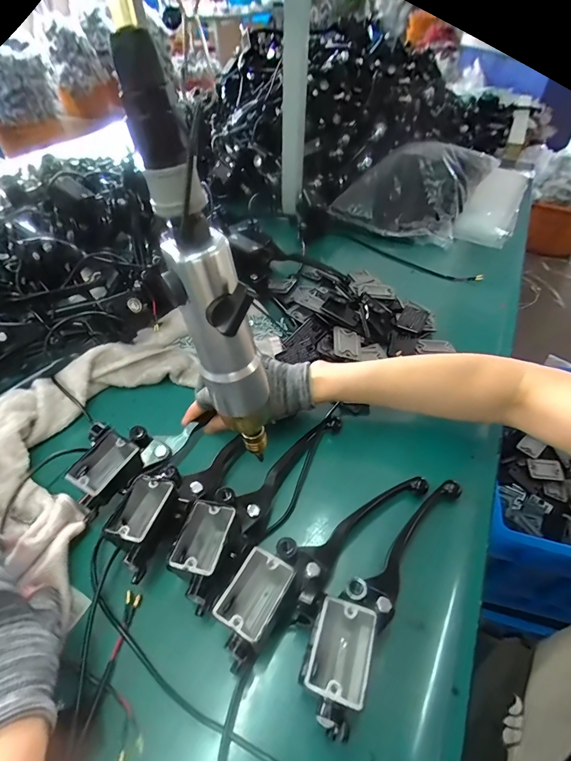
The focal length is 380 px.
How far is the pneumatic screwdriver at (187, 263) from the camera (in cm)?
22.2
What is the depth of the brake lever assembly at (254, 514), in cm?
34.4
